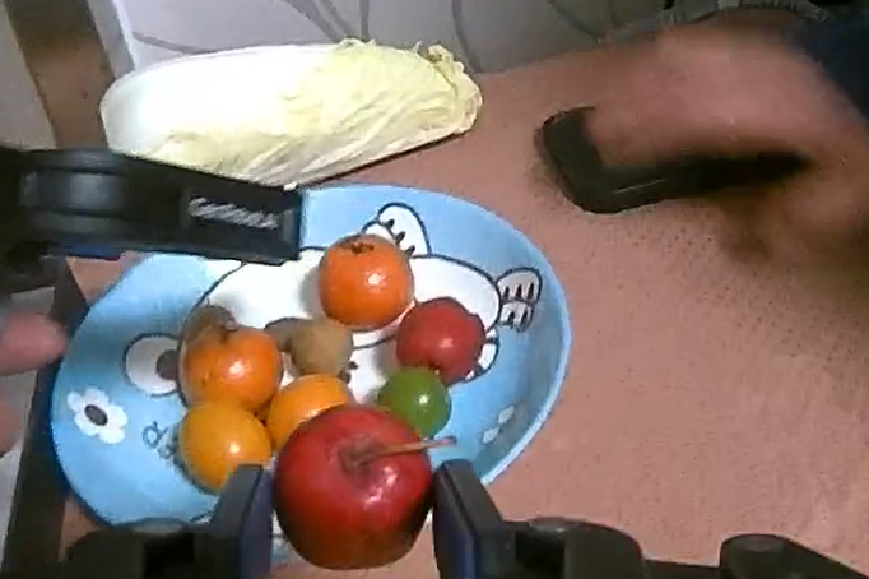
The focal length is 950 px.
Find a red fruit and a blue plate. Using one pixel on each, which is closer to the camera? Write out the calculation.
Red fruit: at (354, 469), depth ~ 13.1 cm
Blue plate: at (114, 394), depth ~ 38.8 cm
Comparison: 13.1 < 38.8
Closer to the camera: red fruit
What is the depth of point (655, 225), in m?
0.428
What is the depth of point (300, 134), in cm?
47.3
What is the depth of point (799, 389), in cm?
33.2
